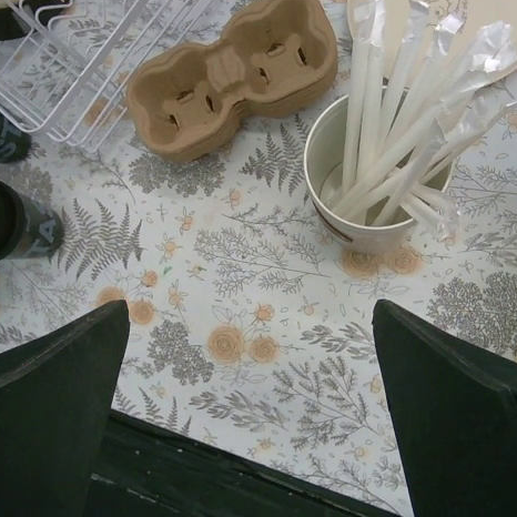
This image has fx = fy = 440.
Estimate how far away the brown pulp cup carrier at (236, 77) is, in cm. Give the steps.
Physical span ≈ 21.2 cm
Edges: (139, 132), (330, 25)
Span in the image = √((330 - 139)² + (132 - 25)²) = 219 px
Depth = focal length × physical span / span in the image = 440 × 21.2 / 219 = 42.6 cm
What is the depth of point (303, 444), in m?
0.445
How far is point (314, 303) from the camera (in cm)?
45.7
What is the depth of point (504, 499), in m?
0.073
